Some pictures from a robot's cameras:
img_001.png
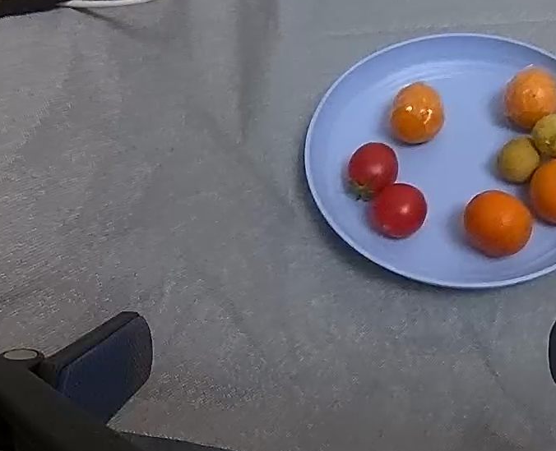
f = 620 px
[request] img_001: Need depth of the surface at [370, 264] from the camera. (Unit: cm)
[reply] Roughly 34.9cm from the viewpoint.
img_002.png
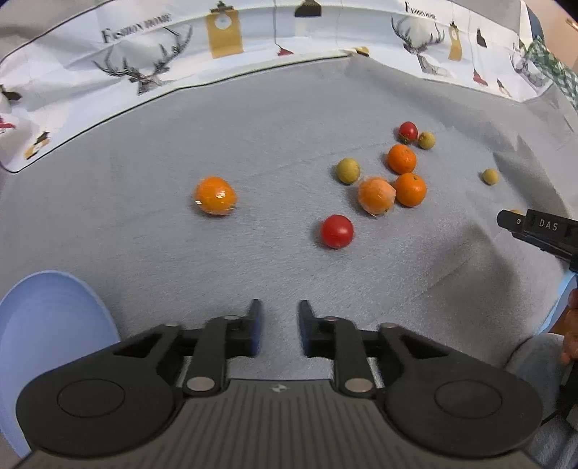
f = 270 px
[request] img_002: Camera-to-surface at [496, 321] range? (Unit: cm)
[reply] Looks like 21.4cm.
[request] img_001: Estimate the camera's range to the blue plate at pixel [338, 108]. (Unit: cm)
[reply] 40.3cm from the camera.
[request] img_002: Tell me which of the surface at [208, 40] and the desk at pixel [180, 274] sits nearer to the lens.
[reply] The closer one is the desk at pixel [180, 274].
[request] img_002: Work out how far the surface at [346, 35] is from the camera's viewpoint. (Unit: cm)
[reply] Looks like 44.5cm.
